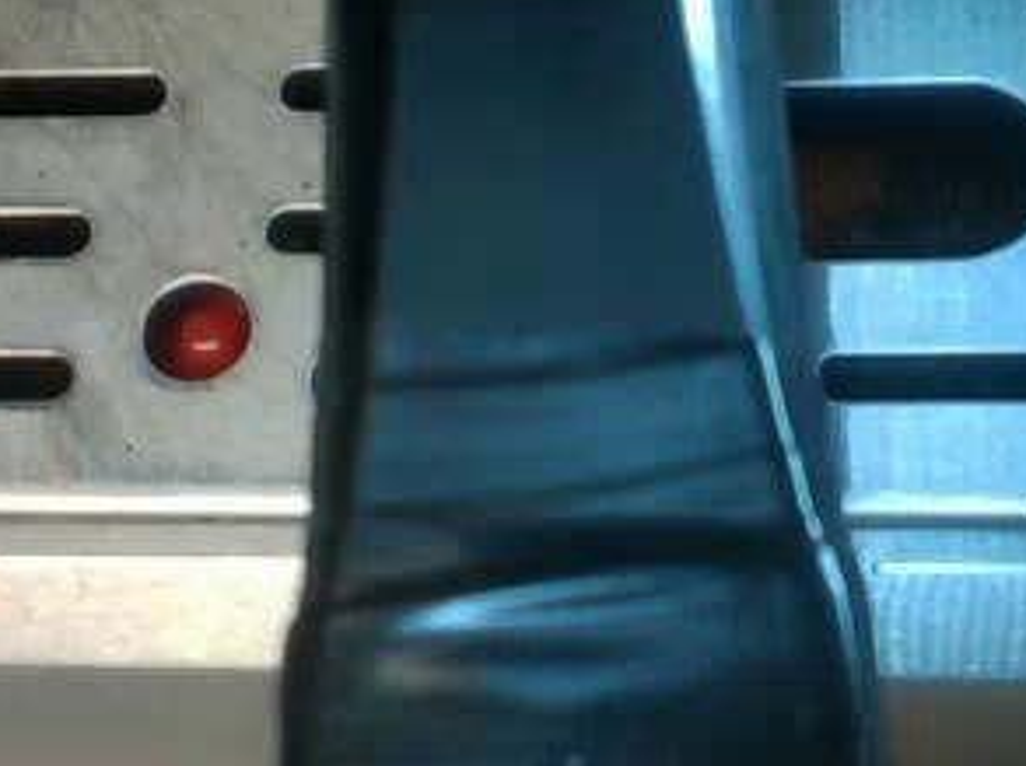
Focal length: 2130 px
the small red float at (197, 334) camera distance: 21 cm
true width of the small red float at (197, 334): 1 cm
